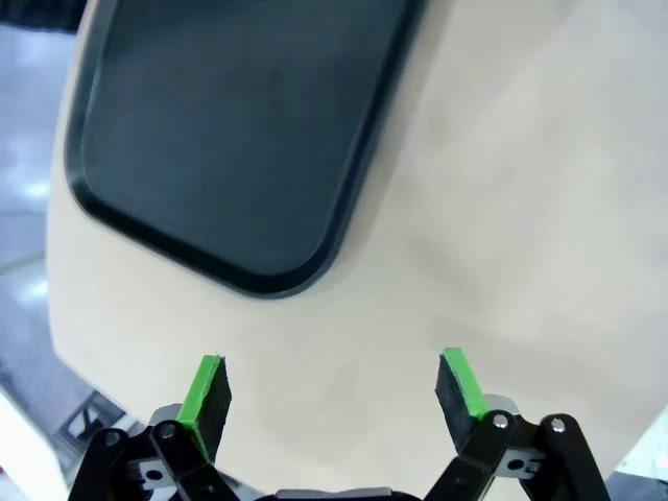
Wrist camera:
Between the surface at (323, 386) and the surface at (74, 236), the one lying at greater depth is the surface at (74, 236).
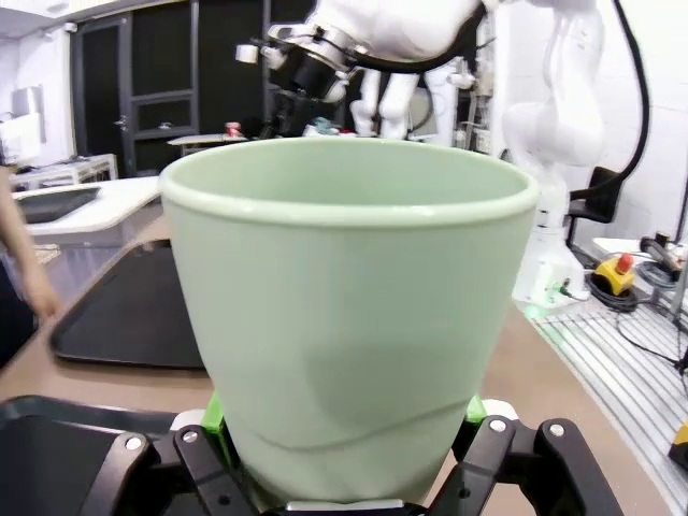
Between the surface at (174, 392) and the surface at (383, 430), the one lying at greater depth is the surface at (174, 392).
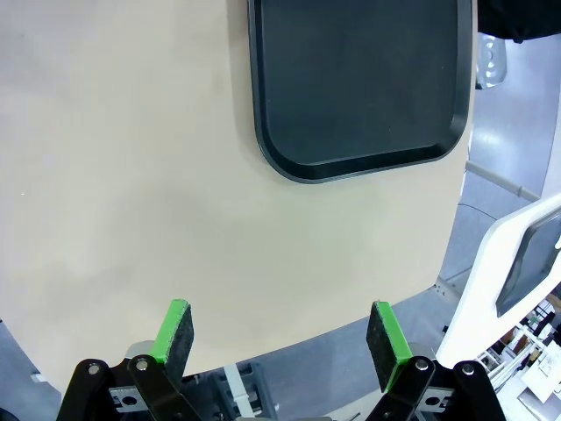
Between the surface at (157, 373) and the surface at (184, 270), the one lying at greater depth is the surface at (184, 270).
